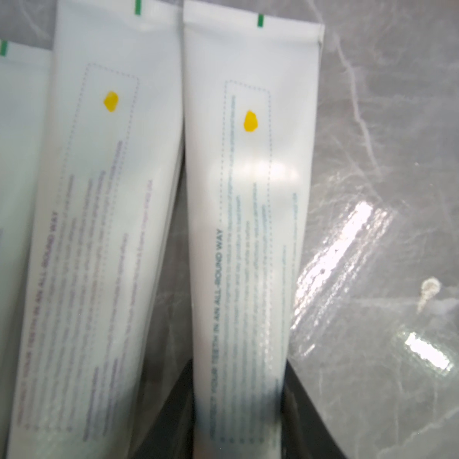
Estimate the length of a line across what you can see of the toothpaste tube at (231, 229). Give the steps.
Real span ~ 4.0 cm
Opposite edges: (188, 229), (305, 229)
Span in pixels = 305 - 188 = 117 px
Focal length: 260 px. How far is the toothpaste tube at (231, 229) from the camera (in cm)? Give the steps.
Depth = focal length * real span / span in pixels = 260 * 4.0 / 117 = 8.9 cm
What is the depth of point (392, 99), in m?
0.100
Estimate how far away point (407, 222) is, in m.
0.102
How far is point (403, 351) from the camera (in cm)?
10.4
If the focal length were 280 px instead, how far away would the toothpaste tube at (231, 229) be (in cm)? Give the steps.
Depth = focal length * real span / span in pixels = 280 * 4.0 / 117 = 9.6 cm
